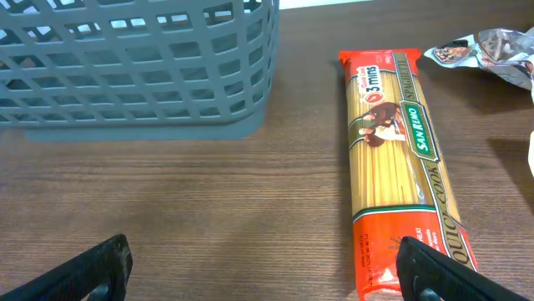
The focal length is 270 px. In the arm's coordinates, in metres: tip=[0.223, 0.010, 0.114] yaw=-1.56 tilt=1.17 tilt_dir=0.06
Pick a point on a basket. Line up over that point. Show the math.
Basket: at (125, 69)
Where the gripper would land: below the image
Error right in the image ≈ -0.123 m
Error up in the image ≈ 0.167 m
Image right, in the arm's axes = (cos(yaw), sin(yaw)) = (cos(-1.56), sin(-1.56)) = (0.011, -1.000)
Image up, in the arm's axes = (-sin(yaw), cos(yaw)) = (1.000, 0.011)
Move = error right × image right + error up × image up = -0.123 × (0.011, -1.000) + 0.167 × (1.000, 0.011) = (0.166, 0.125) m
New position = tip + move = (0.223, 0.010) + (0.166, 0.125) = (0.389, 0.135) m
Distance to move = √(0.166² + 0.125²) = 0.208 m
Lined up to begin with (within 0.02 m)? 0.208 ≥ 0.02, so no
